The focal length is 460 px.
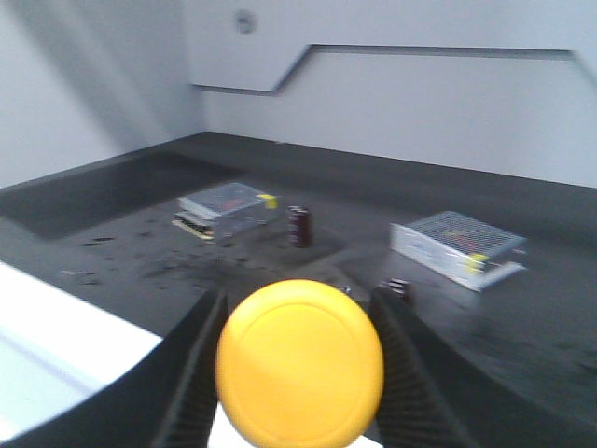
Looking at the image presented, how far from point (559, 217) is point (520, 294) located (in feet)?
0.883

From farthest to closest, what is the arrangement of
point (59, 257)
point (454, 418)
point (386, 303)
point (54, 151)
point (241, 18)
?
point (241, 18) → point (54, 151) → point (59, 257) → point (386, 303) → point (454, 418)

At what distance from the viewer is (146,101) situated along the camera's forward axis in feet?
3.688

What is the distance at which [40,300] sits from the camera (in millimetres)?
477

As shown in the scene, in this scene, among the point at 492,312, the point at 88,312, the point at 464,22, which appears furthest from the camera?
the point at 464,22

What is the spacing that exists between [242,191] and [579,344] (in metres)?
0.486

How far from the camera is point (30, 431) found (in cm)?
6.2

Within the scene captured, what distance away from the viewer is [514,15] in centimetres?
81.2

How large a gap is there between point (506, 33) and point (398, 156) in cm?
32.2

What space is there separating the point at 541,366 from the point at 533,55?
24.52 inches

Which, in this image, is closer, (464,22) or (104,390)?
(104,390)

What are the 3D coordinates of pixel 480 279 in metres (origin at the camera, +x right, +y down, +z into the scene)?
(0.211, 0.082, 0.539)

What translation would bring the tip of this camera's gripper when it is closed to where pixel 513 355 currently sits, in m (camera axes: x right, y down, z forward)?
(0.201, 0.107, 0.318)

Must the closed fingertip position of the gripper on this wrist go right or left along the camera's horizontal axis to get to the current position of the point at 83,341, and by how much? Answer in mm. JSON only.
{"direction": "left", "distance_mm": 195}

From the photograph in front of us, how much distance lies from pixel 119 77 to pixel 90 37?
10.4 centimetres

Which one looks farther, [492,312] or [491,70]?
[491,70]

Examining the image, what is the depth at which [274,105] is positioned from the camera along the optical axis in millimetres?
1164

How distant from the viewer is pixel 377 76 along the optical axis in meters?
1.001

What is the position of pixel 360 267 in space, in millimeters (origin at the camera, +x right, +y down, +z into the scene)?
(79, 74, 588)

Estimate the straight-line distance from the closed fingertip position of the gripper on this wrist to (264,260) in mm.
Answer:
489

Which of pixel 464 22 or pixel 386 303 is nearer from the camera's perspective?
pixel 386 303

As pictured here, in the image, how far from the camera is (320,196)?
32.53 inches

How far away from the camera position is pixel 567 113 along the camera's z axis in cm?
84.6

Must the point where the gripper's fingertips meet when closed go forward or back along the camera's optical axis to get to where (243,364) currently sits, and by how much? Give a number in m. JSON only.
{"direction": "back", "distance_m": 0.017}

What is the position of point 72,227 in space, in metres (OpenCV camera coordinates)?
(-0.343, 0.027, 0.706)

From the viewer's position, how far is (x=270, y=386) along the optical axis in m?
0.103

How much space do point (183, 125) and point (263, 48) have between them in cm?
30.8
